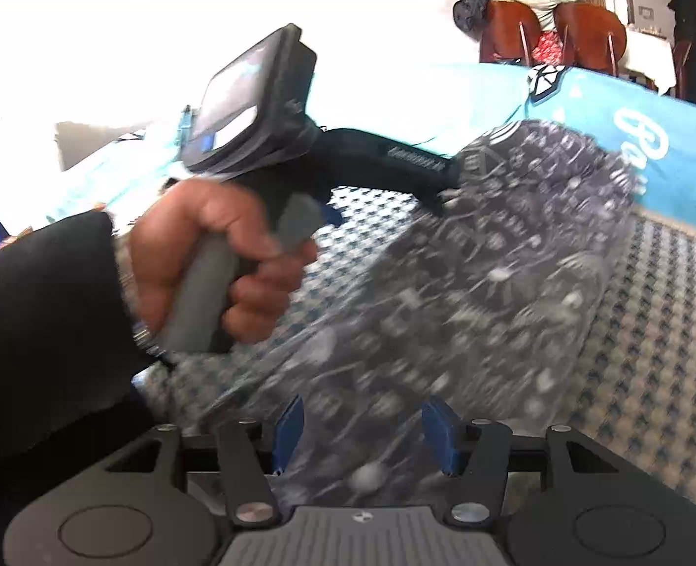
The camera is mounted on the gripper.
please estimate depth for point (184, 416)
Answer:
9.4 inches
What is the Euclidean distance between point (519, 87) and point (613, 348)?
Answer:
16.0 inches
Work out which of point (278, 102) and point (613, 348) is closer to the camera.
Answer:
point (278, 102)
